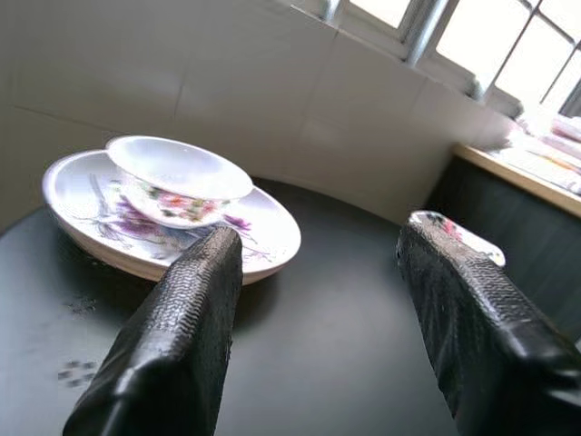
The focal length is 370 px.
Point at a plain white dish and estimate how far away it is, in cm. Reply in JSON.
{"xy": [180, 168], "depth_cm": 39.3}
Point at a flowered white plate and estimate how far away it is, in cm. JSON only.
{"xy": [82, 186], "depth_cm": 32.1}
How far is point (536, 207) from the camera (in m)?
0.611
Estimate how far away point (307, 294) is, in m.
0.374
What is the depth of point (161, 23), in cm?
46.9
